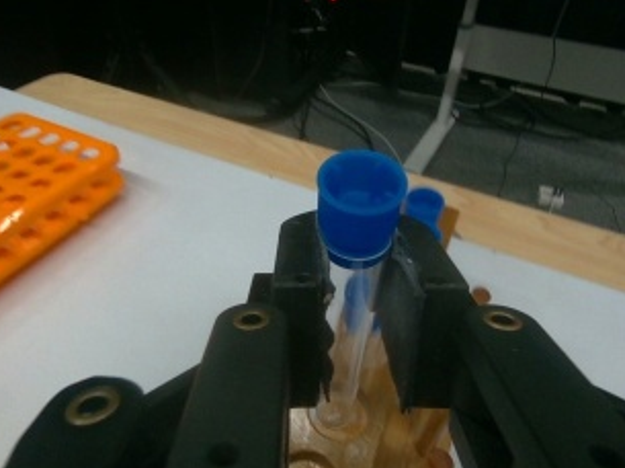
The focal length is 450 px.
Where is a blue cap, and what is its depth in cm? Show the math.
Position in the image: (359, 177)
Endpoints: (362, 150), (362, 265)
Apparent size = 265 - 150 = 115 px
Physical size: about 1.9 cm
Distance from the camera = focal length * physical size / apparent size = 450 * 1.9 / 115 = 7.4 cm
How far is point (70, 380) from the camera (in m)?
0.259
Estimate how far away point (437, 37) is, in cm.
198.3
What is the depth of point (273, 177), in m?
0.410
